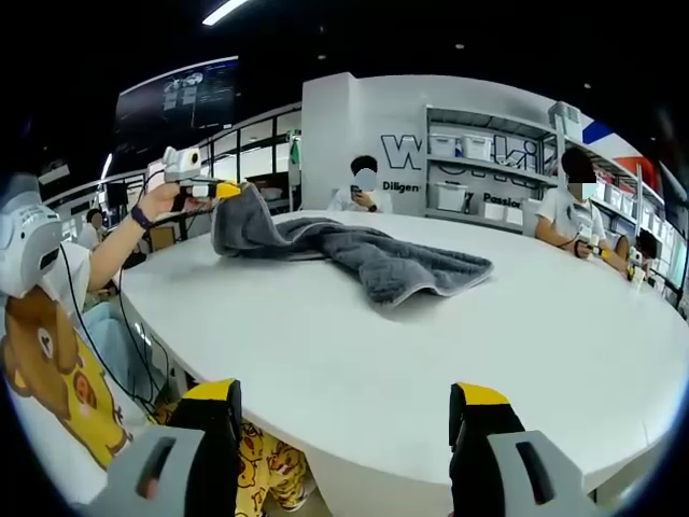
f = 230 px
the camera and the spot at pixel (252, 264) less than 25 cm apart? no
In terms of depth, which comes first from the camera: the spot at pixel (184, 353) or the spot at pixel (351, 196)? the spot at pixel (184, 353)
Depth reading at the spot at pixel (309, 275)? about 40.7 cm
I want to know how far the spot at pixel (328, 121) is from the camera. about 246.1 cm
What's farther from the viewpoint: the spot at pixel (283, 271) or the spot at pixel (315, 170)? the spot at pixel (315, 170)
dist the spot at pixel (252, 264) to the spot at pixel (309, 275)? about 14.8 cm
